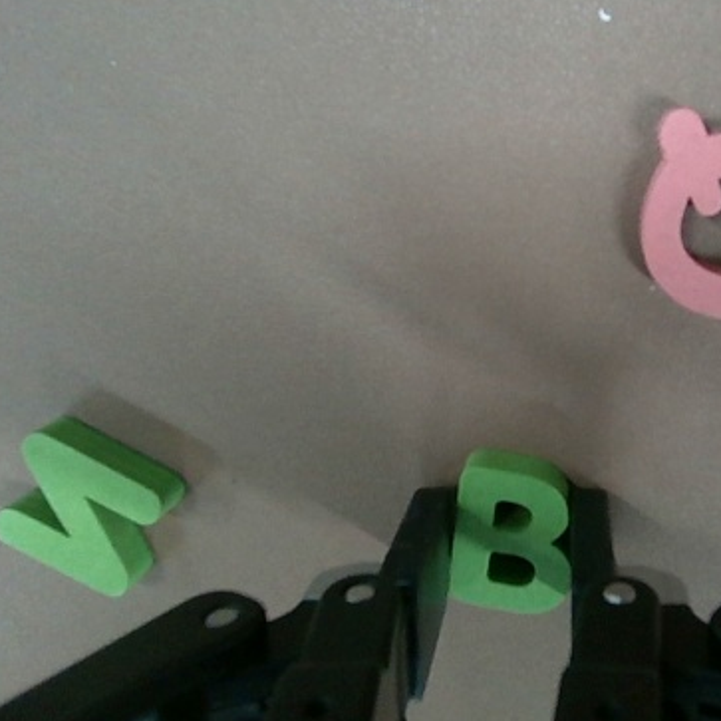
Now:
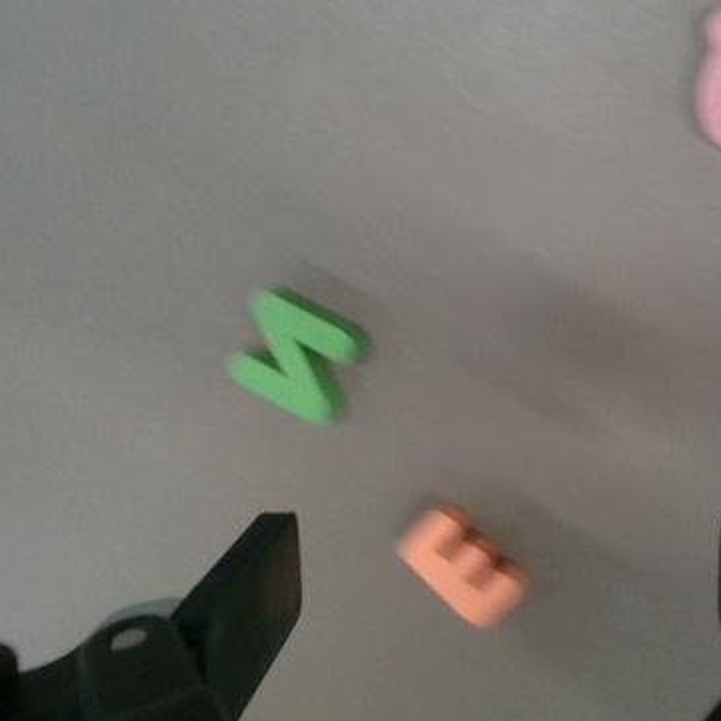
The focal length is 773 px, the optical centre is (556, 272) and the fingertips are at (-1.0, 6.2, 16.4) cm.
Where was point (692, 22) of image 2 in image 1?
[635, 114]
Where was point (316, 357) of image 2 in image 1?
[113, 518]
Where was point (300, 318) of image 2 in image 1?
[94, 472]
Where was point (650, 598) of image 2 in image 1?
out of view
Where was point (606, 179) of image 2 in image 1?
[511, 316]
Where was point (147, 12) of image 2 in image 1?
out of view
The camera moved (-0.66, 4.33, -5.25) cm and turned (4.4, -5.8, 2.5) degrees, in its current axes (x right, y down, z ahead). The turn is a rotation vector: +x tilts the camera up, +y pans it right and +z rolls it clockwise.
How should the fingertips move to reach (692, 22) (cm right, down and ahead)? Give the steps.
Match in image 1: (635, 114)
Lens distortion: small
Without the rotation = (635, 114) rotated by (-4.4, 5.8, -2.5) degrees = (708, 168)
Shift in y = 168 − 22 = 146 px
Pixels from centre = 168 − 272 = -104 px
Depth = (focal length × move down − pixels from centre × move ahead) ÷ shift = (773 × 4.33 − (-104) × (-5.25)) ÷ 146 = (3347.09 − 546) ÷ 146 = 2801.09 ÷ 146 = 19.2 cm
Right of the camera = (x − centre x) × depth ÷ focal length = (692 − 556) × 19.2 ÷ 773 = 3.4 cm
Down from the camera = (y − centre y) × depth ÷ focal length = (22 − 272) × 19.2 ÷ 773 = -6.2 cm
Offset = (right, down, depth) − fingertips = (3.4, -6.2, 19.2) − (-1.0, 6.2, 16.4) = (4.4, -12.4, 2.8) cm
Between the fingers? no
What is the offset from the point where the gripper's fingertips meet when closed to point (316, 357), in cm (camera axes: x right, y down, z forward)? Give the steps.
Match in image 1: (113, 518)
Lens distortion: small
Without the rotation = (113, 518) rotated by (-4.4, 5.8, -2.5) degrees = (213, 588)
Shift in y = 588 − 357 = 231 px
Pixels from centre = 588 − 272 = 316 px
Depth = (focal length × move down − pixels from centre × move ahead) ÷ shift = (773 × 4.33 − 316 × (-5.25)) ÷ 231 = (3347.09 − (-1659)) ÷ 231 = 5006.09 ÷ 231 = 21.7 cm
Right of the camera = (x − centre x) × depth ÷ focal length = (316 − 556) × 21.7 ÷ 773 = -6.7 cm
Down from the camera = (y − centre y) × depth ÷ focal length = (357 − 272) × 21.7 ÷ 773 = 2.4 cm
Offset = (right, down, depth) − fingertips = (-6.7, 2.4, 21.7) − (-1.0, 6.2, 16.4) = (-5.7, -3.8, 5.3) cm
Between the fingers? no
